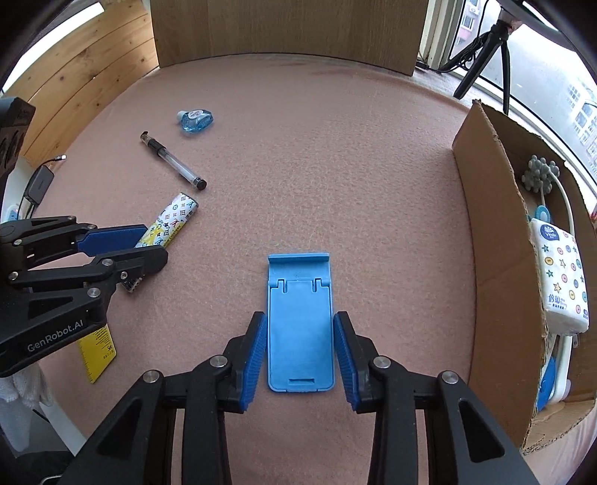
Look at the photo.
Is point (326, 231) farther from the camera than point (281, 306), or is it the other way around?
point (326, 231)
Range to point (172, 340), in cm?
12.2 cm
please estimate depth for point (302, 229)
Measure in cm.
14.6 cm
